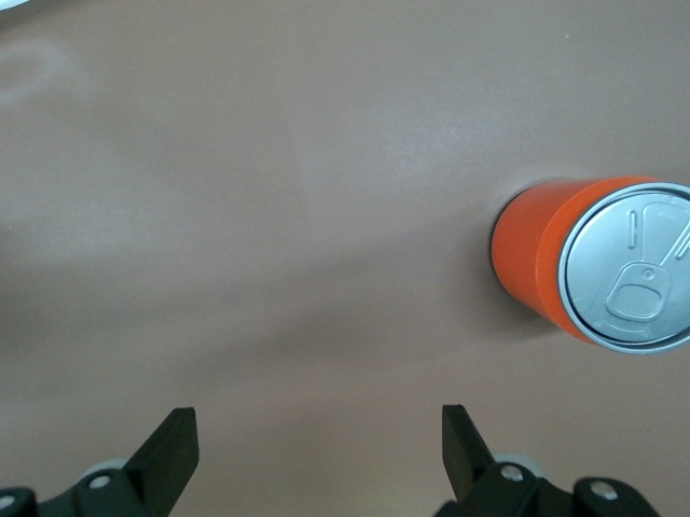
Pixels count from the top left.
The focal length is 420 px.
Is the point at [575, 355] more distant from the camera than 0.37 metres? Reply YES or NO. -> YES
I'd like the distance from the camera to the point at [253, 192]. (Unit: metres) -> 0.601 metres
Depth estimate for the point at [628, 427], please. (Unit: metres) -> 0.620 metres
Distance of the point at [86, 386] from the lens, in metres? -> 0.672 metres
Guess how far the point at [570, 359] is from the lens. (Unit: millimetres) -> 610 millimetres
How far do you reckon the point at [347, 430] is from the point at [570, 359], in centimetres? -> 35.3 centimetres
